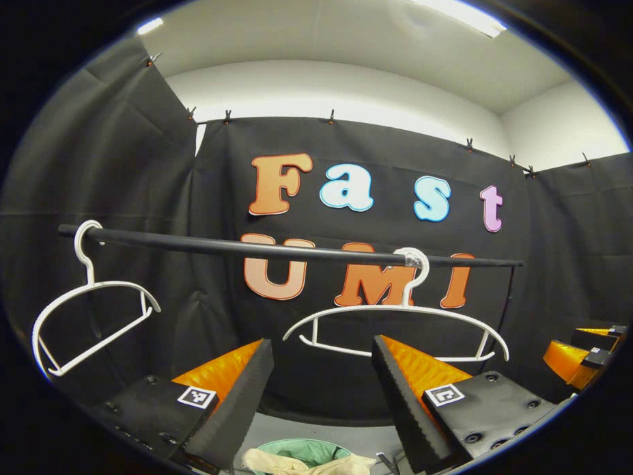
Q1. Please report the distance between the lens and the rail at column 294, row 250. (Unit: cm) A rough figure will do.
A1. about 25cm

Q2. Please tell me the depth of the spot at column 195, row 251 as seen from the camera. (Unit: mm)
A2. about 225mm

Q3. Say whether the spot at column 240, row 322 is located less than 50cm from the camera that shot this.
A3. nope

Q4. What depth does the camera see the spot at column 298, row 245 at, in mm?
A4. about 926mm

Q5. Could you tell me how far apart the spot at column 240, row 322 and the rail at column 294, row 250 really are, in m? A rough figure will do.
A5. about 0.95m

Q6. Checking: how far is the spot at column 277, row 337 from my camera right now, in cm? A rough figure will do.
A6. about 95cm

